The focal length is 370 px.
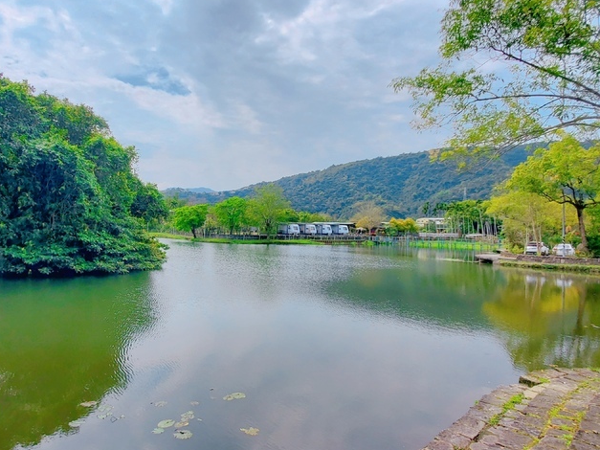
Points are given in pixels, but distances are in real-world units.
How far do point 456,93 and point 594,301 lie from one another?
36.4 ft

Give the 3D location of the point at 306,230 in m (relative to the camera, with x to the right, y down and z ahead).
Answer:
(0.79, 0.71, 60.65)

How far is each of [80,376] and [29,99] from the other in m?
13.7

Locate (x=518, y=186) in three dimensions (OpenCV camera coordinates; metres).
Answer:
(12.95, -2.38, 23.01)

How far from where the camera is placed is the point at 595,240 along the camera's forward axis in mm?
24195

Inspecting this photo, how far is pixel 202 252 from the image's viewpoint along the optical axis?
30840mm

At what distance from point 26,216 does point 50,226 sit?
0.94 metres

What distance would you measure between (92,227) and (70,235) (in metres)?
1.06

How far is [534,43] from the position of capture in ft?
17.5

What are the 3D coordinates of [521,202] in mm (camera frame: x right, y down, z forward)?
(14880, -1595, 26133)

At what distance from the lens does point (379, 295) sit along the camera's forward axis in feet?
43.9

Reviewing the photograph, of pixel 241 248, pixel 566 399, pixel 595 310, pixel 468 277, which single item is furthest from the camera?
pixel 241 248

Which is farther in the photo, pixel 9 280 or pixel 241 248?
pixel 241 248

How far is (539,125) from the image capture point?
5786mm

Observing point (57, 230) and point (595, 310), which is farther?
point (57, 230)

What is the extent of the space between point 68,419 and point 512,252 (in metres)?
32.3

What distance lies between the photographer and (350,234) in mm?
62386

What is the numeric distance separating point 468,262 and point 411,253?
9.26 metres

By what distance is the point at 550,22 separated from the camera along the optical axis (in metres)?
5.14

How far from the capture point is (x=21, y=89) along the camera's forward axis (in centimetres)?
1401

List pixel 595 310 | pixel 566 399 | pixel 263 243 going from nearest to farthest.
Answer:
pixel 566 399, pixel 595 310, pixel 263 243

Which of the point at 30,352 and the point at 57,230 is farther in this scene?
the point at 57,230

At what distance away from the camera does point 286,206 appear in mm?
56413
